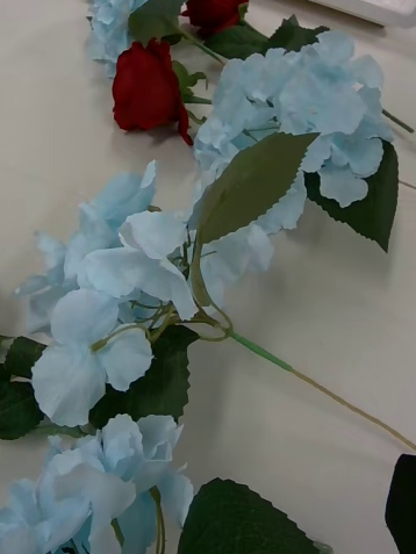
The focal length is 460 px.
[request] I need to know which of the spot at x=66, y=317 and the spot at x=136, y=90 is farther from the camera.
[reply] the spot at x=136, y=90
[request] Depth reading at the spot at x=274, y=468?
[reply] 0.292m
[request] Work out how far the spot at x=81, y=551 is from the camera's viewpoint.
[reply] 0.178m
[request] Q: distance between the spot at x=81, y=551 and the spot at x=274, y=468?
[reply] 0.145m
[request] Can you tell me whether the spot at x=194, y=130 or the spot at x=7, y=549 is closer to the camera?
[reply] the spot at x=7, y=549
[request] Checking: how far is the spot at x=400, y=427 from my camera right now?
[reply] 0.327m
